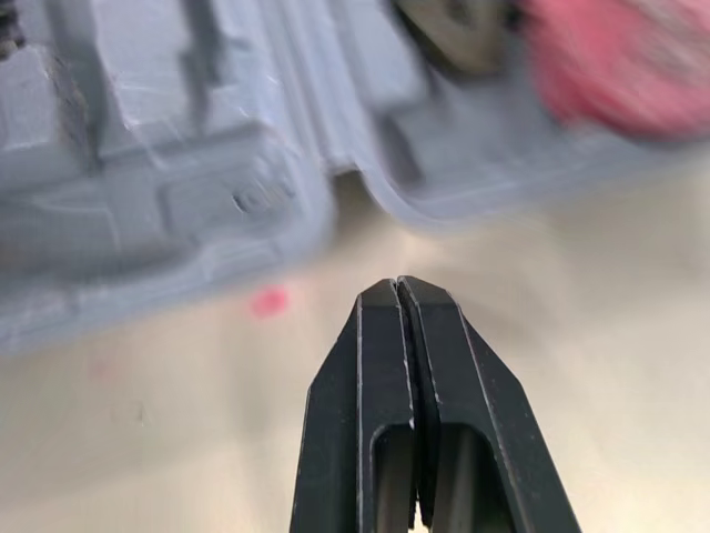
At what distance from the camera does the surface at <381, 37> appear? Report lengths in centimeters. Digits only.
11.2

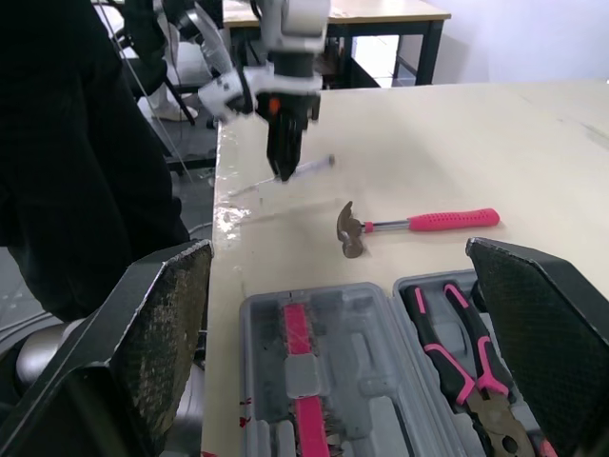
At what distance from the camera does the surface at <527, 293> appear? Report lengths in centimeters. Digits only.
7.5

